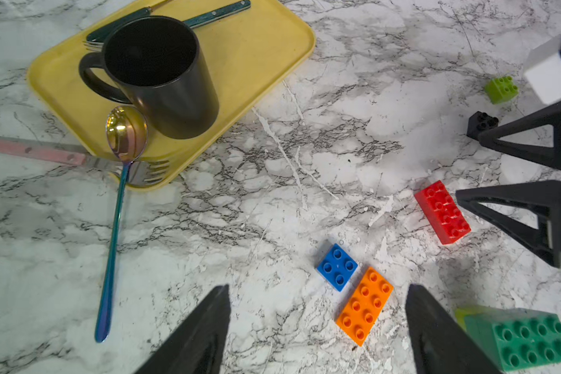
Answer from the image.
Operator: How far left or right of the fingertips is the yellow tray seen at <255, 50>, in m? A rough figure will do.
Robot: Left by 0.08 m.
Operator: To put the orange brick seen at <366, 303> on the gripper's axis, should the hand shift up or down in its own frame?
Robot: Down.
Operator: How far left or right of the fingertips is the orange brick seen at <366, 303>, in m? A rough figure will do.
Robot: Right by 0.05 m.
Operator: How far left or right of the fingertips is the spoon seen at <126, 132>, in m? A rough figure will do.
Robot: Left by 0.19 m.
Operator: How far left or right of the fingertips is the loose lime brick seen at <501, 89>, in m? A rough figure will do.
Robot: Right by 0.27 m.
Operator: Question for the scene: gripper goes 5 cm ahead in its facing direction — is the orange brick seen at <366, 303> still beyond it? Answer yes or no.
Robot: Yes.
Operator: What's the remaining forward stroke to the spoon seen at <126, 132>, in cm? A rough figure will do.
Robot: 18 cm.
